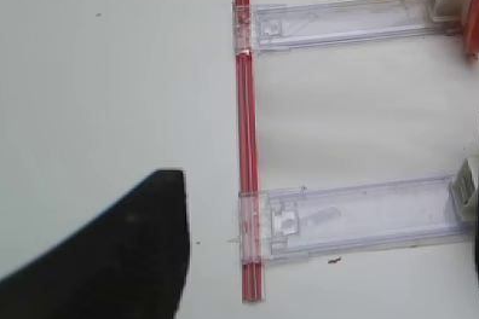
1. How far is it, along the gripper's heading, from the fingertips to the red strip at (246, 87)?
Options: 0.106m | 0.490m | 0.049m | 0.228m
0.228m
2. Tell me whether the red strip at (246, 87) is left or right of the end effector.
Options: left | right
left
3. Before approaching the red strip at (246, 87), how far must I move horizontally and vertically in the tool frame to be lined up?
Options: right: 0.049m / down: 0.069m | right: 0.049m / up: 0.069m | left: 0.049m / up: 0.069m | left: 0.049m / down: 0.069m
left: 0.049m / down: 0.069m
